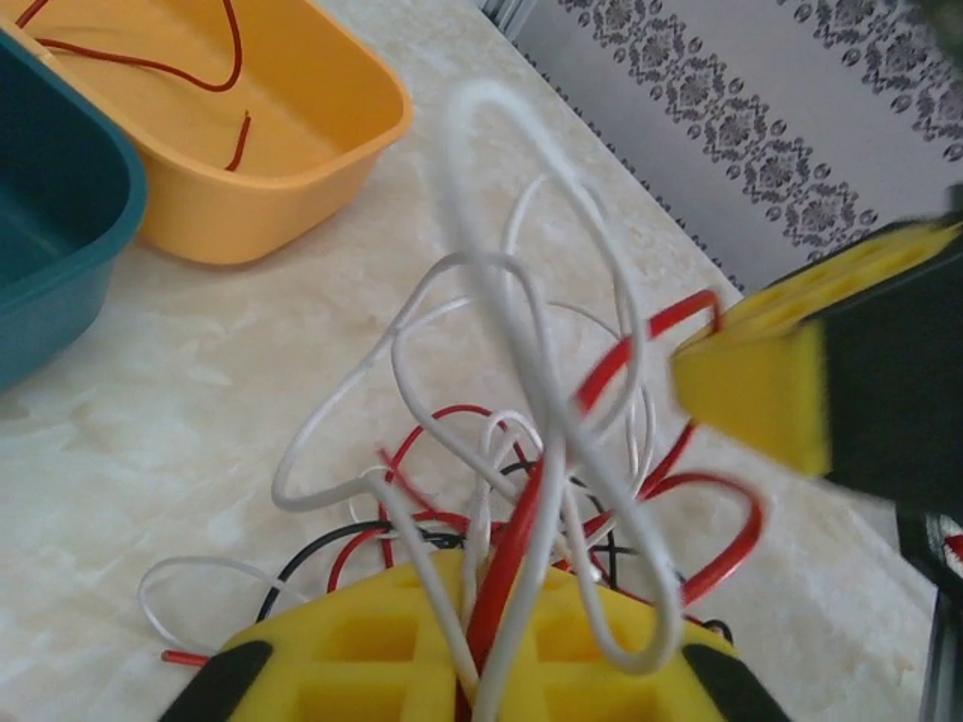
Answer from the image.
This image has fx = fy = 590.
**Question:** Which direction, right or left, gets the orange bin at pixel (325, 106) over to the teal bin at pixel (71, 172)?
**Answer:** Left

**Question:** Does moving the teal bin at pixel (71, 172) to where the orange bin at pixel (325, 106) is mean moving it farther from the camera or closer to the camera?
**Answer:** Farther

